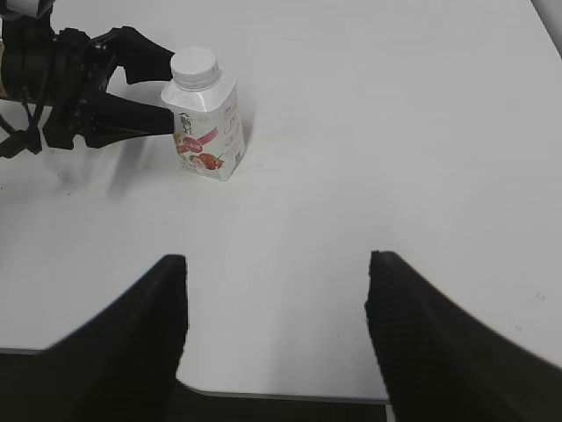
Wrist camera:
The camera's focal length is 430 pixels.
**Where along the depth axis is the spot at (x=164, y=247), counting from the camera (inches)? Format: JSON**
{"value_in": 15.4}

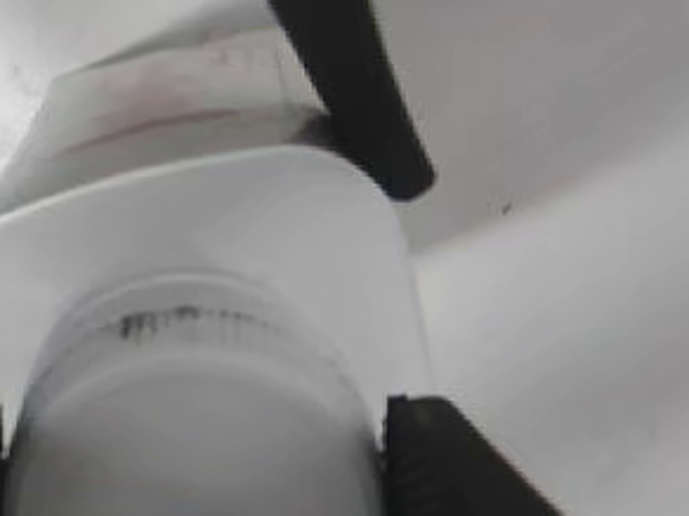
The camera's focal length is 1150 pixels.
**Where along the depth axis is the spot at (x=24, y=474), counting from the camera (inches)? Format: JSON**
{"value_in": 4.1}

